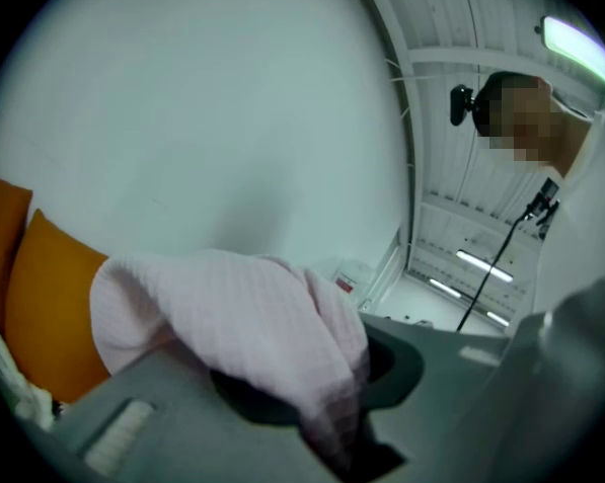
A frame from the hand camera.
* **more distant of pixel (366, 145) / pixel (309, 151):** Pixel (366, 145).
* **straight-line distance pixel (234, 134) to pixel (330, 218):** 72 centimeters.
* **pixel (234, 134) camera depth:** 45 centimeters.
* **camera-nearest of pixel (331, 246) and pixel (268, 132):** Pixel (268, 132).
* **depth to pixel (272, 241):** 76 centimeters.
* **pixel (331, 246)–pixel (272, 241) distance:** 52 centimeters.
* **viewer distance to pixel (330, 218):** 98 centimeters.
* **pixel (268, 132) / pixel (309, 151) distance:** 23 centimeters.
